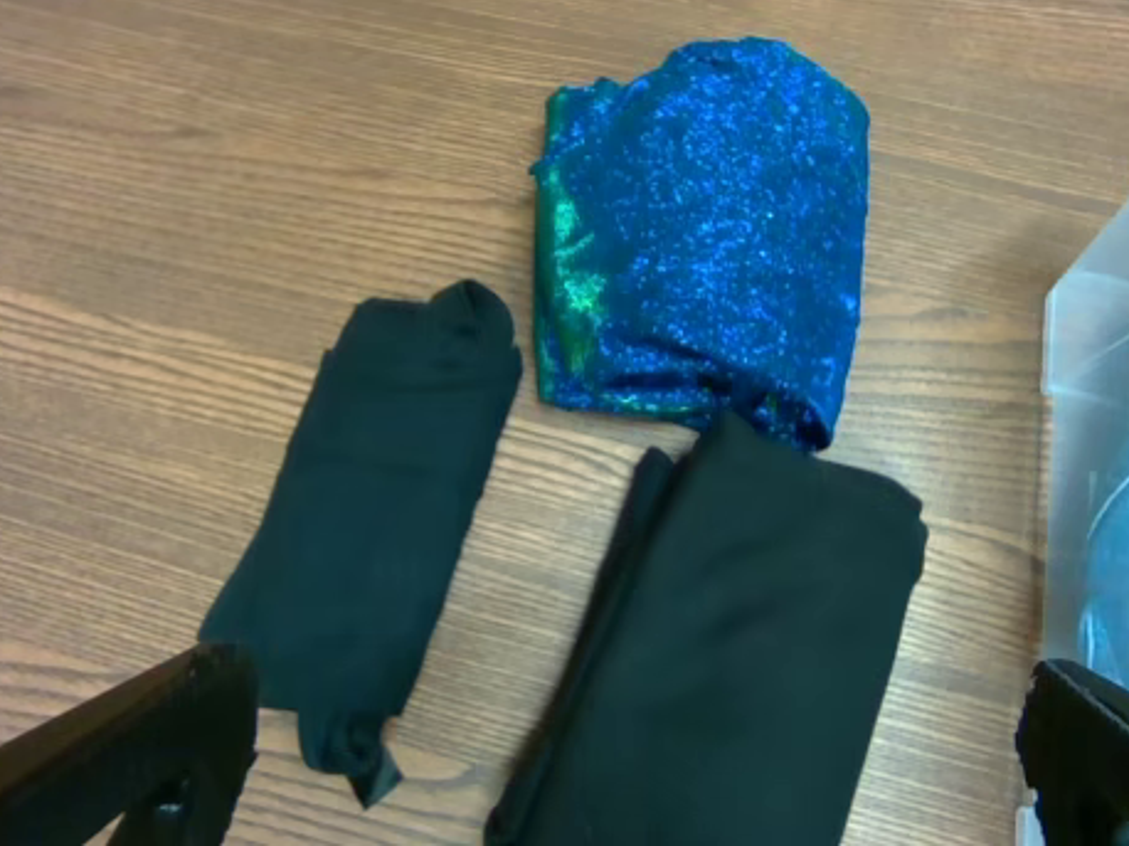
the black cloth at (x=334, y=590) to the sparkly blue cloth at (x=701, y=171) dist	0.254 metres
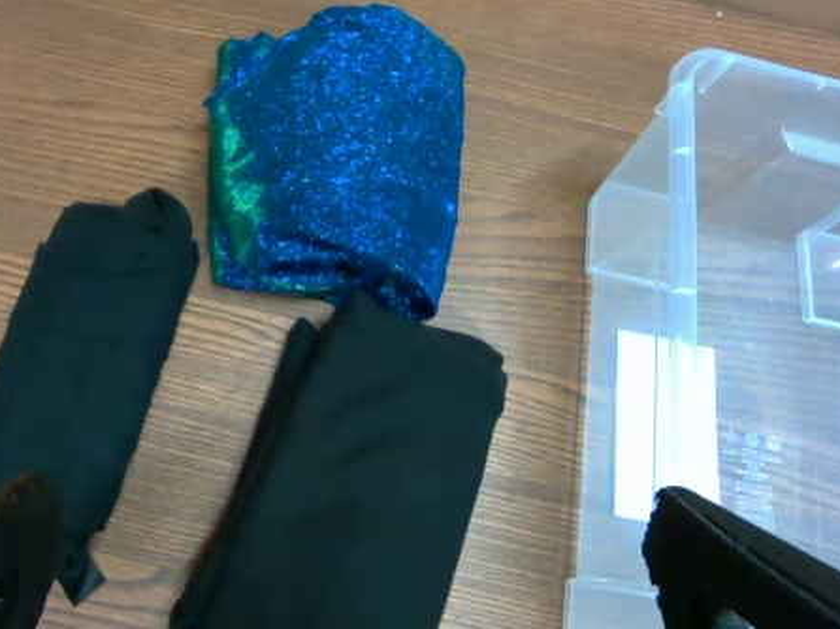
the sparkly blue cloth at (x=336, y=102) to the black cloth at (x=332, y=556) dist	0.261 metres
